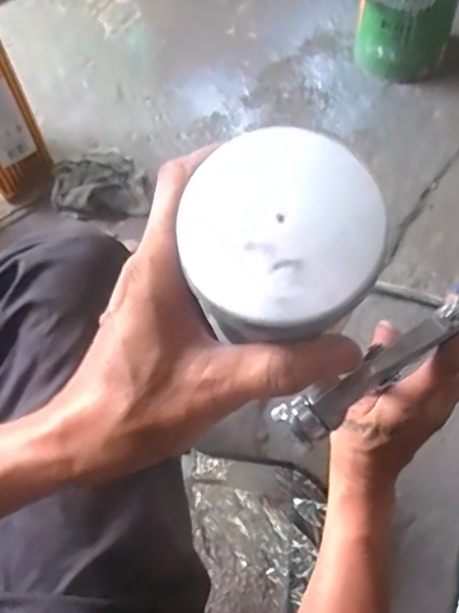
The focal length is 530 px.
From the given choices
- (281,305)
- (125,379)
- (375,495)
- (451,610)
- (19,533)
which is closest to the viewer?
(281,305)

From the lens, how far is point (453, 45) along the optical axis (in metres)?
1.062

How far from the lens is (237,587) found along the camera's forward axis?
0.546 meters

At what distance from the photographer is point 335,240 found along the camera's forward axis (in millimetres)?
197

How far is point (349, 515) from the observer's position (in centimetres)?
36.9

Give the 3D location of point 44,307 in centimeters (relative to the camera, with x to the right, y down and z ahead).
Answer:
(-13.6, 0.3, 40.3)

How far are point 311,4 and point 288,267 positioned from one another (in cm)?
114.0

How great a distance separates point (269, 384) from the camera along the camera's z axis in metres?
0.216

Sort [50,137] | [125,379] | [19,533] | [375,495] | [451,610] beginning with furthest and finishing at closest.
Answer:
[50,137] → [451,610] → [19,533] → [375,495] → [125,379]

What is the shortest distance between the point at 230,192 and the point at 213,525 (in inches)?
18.49

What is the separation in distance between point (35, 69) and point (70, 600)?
1.030 m

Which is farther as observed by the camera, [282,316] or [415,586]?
[415,586]

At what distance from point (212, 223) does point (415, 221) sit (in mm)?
693

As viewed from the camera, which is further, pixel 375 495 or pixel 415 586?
pixel 415 586

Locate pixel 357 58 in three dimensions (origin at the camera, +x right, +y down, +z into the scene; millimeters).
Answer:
(236, -445, 1039)

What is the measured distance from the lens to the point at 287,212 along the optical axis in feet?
0.658

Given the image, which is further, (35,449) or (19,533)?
(19,533)

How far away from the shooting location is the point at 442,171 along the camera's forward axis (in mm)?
884

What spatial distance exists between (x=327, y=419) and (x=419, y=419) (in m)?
0.086

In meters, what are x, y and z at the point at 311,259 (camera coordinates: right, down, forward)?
(0.030, -0.016, 0.196)

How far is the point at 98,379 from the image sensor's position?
22.8cm

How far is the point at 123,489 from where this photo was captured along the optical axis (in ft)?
1.380

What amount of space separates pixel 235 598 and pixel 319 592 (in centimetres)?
22.0
